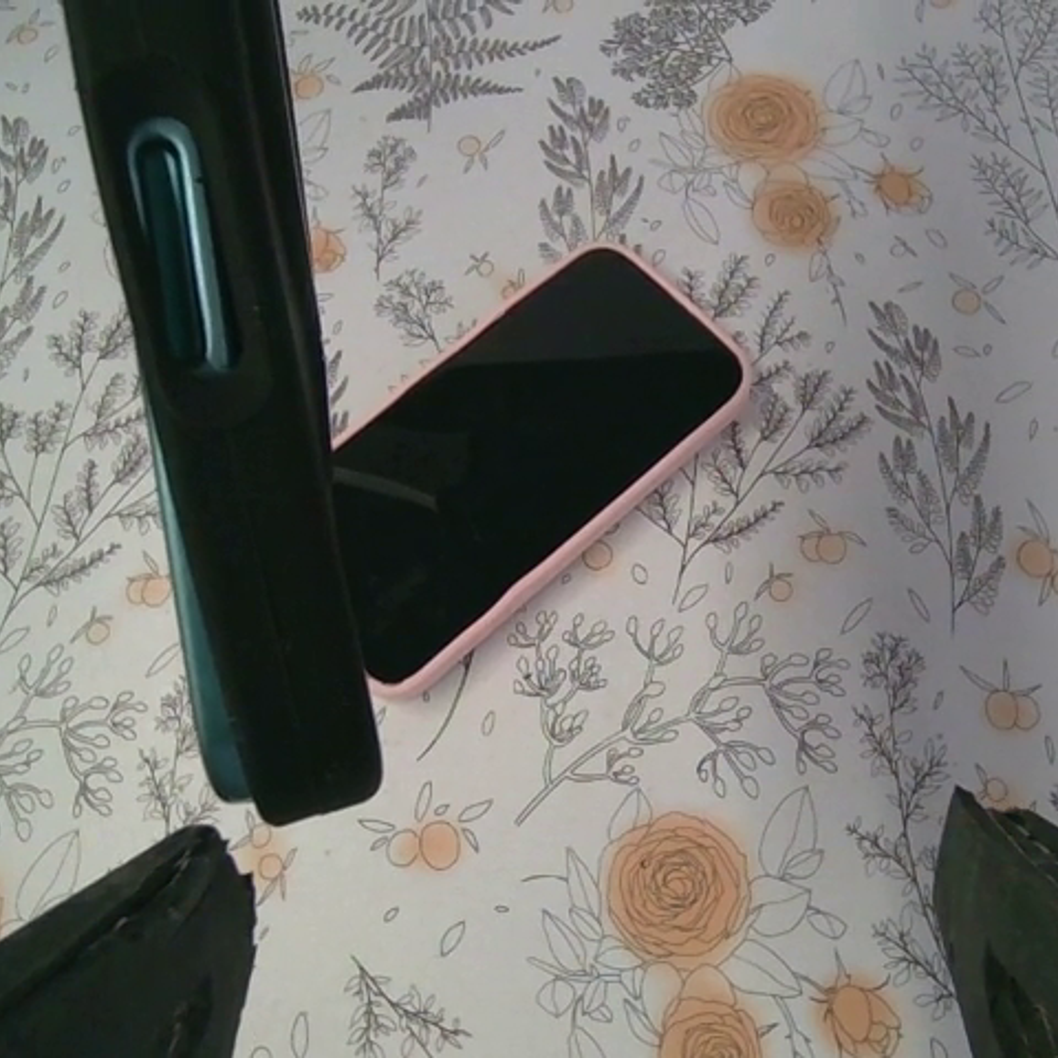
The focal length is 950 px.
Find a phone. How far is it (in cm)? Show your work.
Position in the image: (490, 472)
Edge pixels: (427, 369), (583, 549)
Span in the image = √((583 − 427)² + (549 − 369)²) = 238 px
Actual span ≈ 7.5 cm
Depth = focal length × actual span / span in the image = 950 × 7.5 / 238 = 29.9 cm
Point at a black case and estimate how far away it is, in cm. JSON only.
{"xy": [173, 60], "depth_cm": 6.9}
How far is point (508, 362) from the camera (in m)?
0.292
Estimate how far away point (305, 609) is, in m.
0.083
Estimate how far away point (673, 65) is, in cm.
34.4
